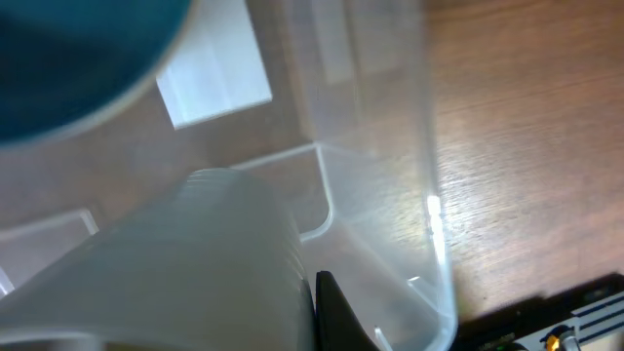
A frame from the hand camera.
Query: Is the spot at pixel [298, 24] out past 46 cm from the camera? Return a boolean.
Result: False
Query: Is the spot at pixel [158, 16] out past 7 cm from the camera? Return a boolean.
Result: True
Query: Is the spot at pixel [208, 153] out past 40 cm from the camera? Return a boolean.
Result: False
Query: Is the spot at pixel [112, 71] out past 7 cm from the camera? Return a boolean.
Result: True
Query: Is the spot at pixel [409, 99] out past 50 cm from the camera? Return a boolean.
Result: False
Query: Is the spot at pixel [186, 90] out past 9 cm from the camera? Return a boolean.
Result: True
